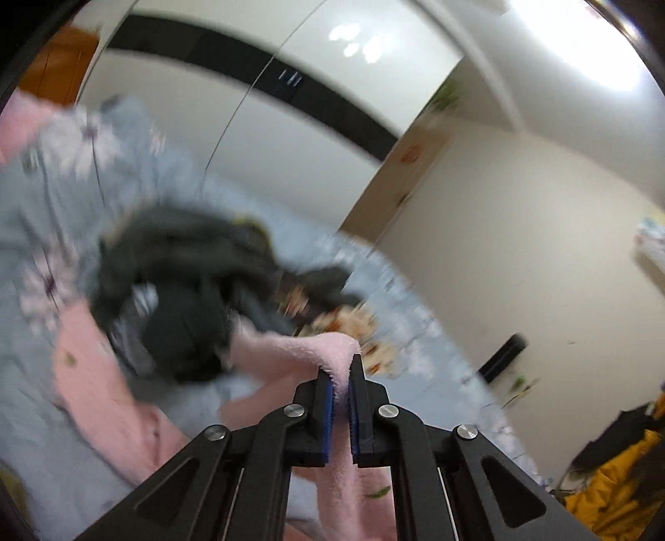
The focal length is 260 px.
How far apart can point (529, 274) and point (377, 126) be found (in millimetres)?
1617

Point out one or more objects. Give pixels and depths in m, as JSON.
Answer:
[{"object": "bedspread", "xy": [415, 345], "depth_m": 0.878}]

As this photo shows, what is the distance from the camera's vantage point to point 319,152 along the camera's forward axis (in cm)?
146.6

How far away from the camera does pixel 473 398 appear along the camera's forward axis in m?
0.793

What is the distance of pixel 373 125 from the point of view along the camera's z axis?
1.455m

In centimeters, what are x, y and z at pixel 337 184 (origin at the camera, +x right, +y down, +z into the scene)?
(0.8, -72.3, 166.2)

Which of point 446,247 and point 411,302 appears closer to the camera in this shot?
point 411,302

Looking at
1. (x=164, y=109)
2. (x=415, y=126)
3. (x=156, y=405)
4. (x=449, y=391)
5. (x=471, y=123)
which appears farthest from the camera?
(x=415, y=126)

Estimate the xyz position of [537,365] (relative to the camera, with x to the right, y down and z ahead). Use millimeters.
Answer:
(1474, 559, 1375)

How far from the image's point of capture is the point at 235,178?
1376mm

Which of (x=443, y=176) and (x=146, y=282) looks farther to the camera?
(x=443, y=176)

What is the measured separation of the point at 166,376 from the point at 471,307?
2.217m

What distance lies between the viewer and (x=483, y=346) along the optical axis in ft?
5.939

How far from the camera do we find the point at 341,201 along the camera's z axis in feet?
5.779

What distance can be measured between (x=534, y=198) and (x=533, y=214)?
0.175m

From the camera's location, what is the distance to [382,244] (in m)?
3.037

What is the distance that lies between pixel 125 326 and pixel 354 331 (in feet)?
1.539

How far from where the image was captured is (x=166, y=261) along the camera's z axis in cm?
29.3
